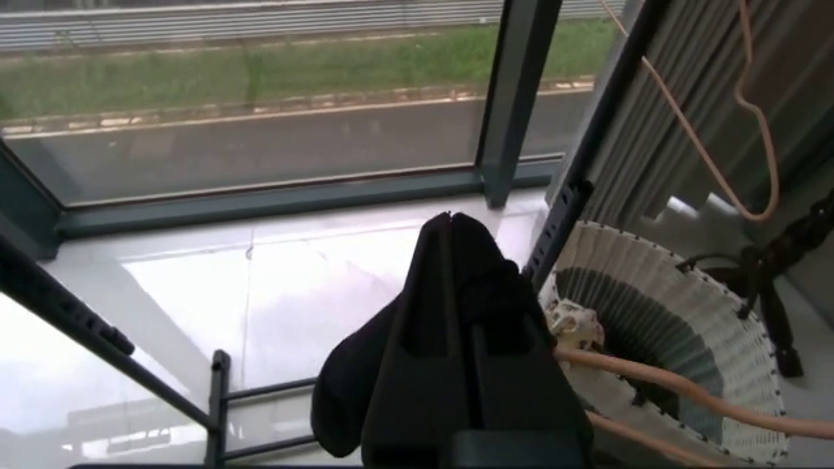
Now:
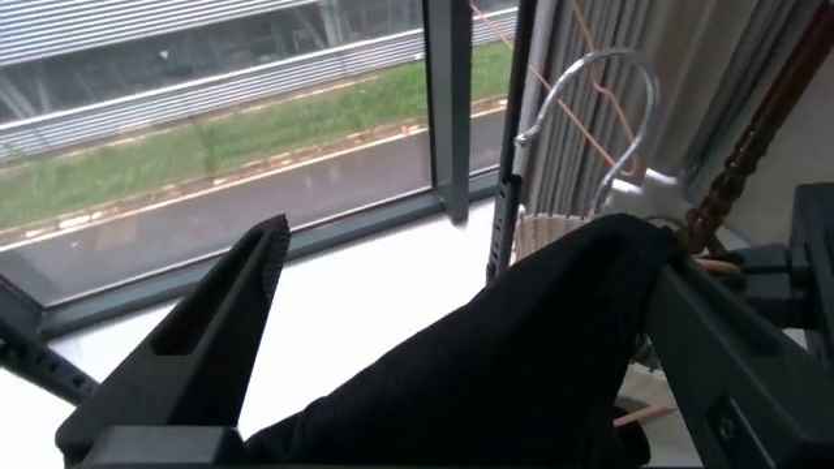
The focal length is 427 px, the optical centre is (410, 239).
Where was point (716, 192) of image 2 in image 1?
[789, 237]
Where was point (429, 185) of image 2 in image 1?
[472, 161]
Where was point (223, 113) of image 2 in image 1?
[275, 42]
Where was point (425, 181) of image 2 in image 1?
[469, 156]
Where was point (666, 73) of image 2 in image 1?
[767, 93]
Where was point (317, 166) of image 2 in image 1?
[358, 114]
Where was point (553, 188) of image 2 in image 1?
[605, 193]
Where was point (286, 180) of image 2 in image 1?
[324, 123]
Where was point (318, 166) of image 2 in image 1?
[359, 114]
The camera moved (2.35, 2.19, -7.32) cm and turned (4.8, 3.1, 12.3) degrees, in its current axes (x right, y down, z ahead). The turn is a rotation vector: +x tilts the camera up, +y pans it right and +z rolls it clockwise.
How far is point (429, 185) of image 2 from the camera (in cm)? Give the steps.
In image 1: (472, 161)
Lens distortion: small
With the camera's turn undone = (472, 161) rotated by (-4.8, -3.1, -12.3) degrees = (434, 189)
Parallax in x = 434 − 429 = 5 px, too small to triangulate
Depth by eye ≈ 170.0 cm
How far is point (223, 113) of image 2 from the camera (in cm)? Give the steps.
In image 1: (275, 42)
Lens distortion: small
With the camera's turn undone = (275, 42) rotated by (-4.8, -3.1, -12.3) degrees = (219, 115)
Parallax in x = 219 − 223 = -4 px, too small to triangulate
Depth by eye ≈ 121.5 cm
